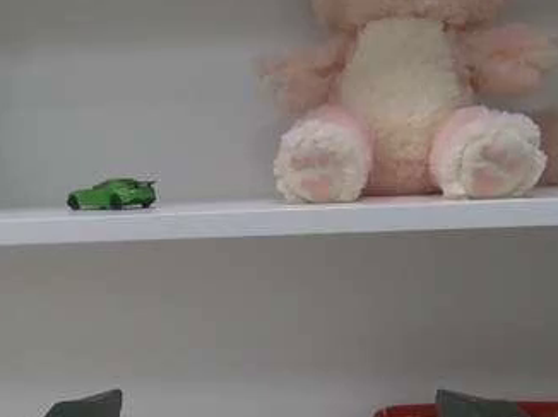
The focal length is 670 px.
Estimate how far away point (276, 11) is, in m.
0.675
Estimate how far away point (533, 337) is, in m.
0.701
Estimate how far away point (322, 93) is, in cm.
58.4
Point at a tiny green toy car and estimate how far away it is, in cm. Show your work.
Pixel: (110, 193)
Edges: (68, 196), (154, 192)
Span in the image = sqrt((154 - 68)^2 + (196 - 192)^2) = 86 px
Actual span ≈ 7.5 cm
Distance = focal length * actual span / span in the image = 670 * 7.5 / 86 = 58.4 cm
